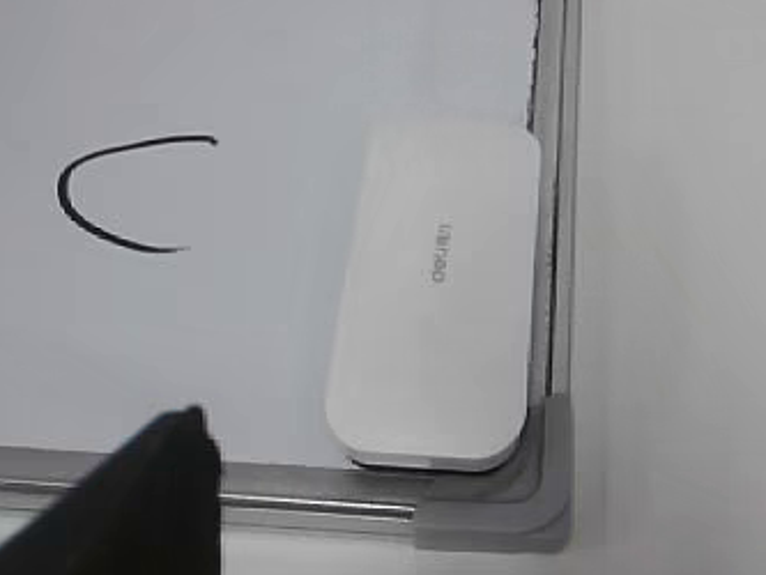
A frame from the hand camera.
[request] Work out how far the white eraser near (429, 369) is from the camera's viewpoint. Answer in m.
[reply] 0.353
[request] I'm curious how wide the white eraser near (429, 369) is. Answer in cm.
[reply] 6.1
